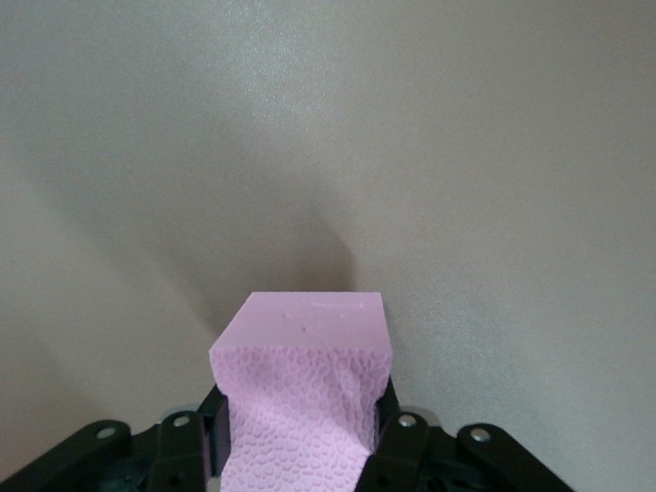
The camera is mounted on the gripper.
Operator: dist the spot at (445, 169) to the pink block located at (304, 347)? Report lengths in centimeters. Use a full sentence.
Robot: The estimated distance from the pink block located at (304, 347) to the spot at (445, 169) is 12 centimeters.
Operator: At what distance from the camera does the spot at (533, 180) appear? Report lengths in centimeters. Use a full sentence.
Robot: The spot at (533, 180) appears at a camera distance of 20 centimeters.
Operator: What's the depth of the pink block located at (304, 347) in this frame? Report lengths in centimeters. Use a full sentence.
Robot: The pink block located at (304, 347) has a depth from the camera of 13 centimeters.
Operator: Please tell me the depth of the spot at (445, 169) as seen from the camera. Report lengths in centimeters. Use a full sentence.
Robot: From the lens, the spot at (445, 169) is about 20 centimeters away.
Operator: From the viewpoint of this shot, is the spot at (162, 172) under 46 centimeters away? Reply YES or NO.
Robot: YES
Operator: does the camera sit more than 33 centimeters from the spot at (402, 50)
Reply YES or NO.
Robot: NO
